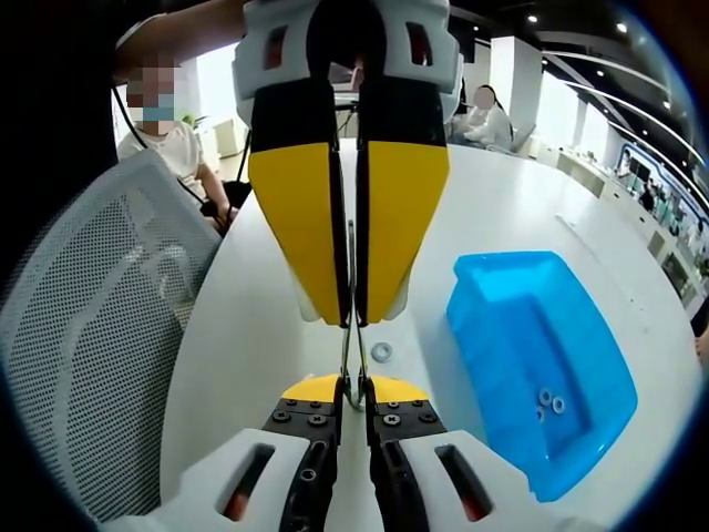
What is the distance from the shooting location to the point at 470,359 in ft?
0.45

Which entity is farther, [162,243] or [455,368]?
[162,243]

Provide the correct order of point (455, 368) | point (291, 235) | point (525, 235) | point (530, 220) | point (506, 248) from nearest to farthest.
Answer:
point (291, 235) < point (455, 368) < point (506, 248) < point (525, 235) < point (530, 220)

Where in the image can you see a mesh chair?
(101, 334)

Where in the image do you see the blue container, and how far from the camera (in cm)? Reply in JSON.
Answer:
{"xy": [521, 321], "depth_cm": 16.7}

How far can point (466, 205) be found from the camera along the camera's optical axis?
32.1 centimetres

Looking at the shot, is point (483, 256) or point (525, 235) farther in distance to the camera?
point (525, 235)

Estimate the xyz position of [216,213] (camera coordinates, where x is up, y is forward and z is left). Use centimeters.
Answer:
(21.8, 74.9, 52.5)

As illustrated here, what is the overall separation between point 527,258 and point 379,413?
0.553 feet

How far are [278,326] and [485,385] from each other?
0.503 ft

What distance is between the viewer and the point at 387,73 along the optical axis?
0.154ft

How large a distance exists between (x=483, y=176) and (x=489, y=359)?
0.46 m

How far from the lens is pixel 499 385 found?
4.09 inches

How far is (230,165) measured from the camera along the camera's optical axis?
9.634ft

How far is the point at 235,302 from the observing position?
189 mm

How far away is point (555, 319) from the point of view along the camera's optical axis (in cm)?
15.4

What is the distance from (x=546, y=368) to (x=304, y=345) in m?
0.20

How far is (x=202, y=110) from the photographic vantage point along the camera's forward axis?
293.4cm

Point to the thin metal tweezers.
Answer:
(352, 349)

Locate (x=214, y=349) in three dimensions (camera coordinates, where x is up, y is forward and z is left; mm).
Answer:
(-61, 152, 112)
